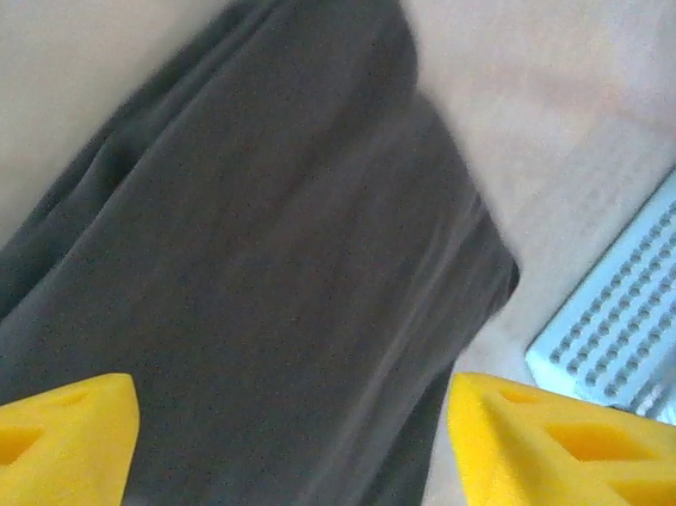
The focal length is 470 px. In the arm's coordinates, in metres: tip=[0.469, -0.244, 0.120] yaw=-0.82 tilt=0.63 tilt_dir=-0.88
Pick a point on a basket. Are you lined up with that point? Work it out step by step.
Basket: pixel (616, 328)
Spot straight below the gripper: (142, 238)
Error right in the image ~ 0.376 m
Error up in the image ~ -0.200 m
Image right, in the arm's axes = (cos(yaw), sin(yaw)) = (cos(-0.82), sin(-0.82)) = (0.682, -0.731)
Image up, in the arm's axes = (-sin(yaw), cos(yaw)) = (0.731, 0.682)
Move = error right * image right + error up * image up = 0.376 * (0.682, -0.731) + (-0.200) * (0.731, 0.682) = (0.110, -0.411) m
Goal = tip + move = (0.469, -0.244) + (0.110, -0.411) = (0.579, -0.655) m
Distance to move = sqrt(0.110**2 + (-0.411)**2) = 0.425 m
Lined up (within 0.02 m)? 0.425 >= 0.02, so no
